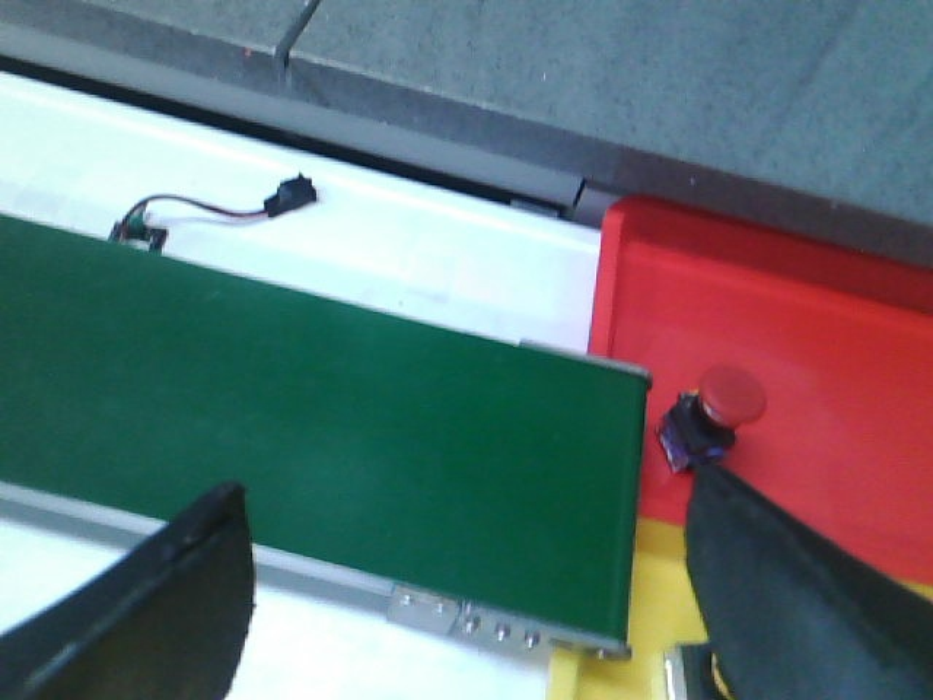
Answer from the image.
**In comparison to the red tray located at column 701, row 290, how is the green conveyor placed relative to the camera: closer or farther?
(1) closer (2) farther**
1

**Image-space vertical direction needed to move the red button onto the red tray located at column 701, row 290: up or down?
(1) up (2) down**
1

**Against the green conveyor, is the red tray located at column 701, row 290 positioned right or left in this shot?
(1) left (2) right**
2

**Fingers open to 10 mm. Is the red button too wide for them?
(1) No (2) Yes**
2

